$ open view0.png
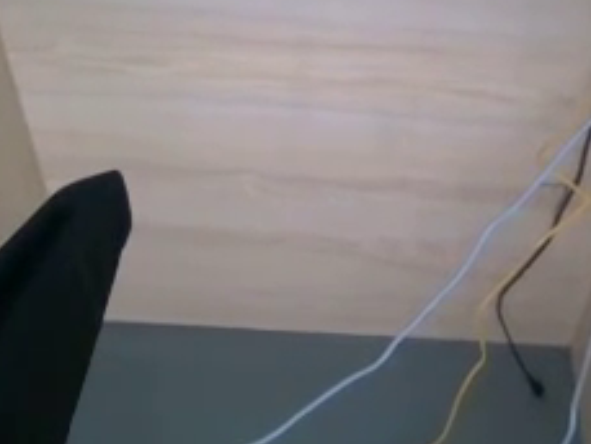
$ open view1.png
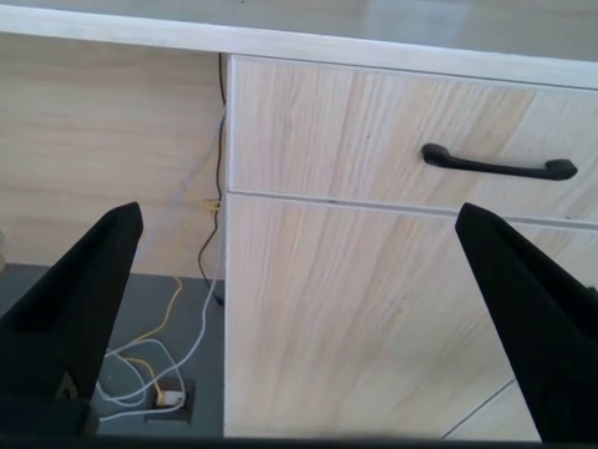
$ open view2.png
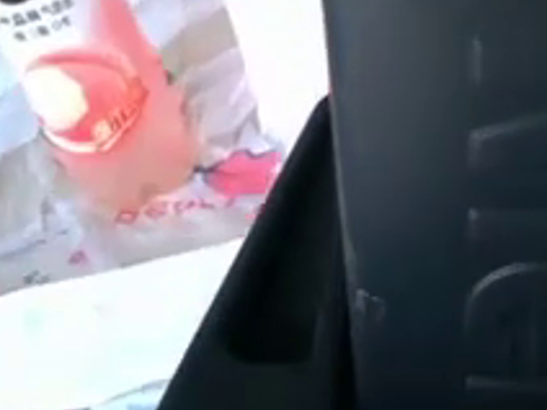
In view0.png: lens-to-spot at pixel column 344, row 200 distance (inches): 44.7
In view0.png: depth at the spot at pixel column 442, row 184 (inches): 43.2
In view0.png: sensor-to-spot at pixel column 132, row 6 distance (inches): 38.0
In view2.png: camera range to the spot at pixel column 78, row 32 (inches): 14.8
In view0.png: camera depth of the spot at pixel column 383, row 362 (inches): 50.5
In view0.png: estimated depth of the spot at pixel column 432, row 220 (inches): 44.9
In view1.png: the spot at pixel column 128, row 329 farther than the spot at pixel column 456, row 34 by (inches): 33.6
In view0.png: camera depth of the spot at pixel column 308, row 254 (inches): 47.7
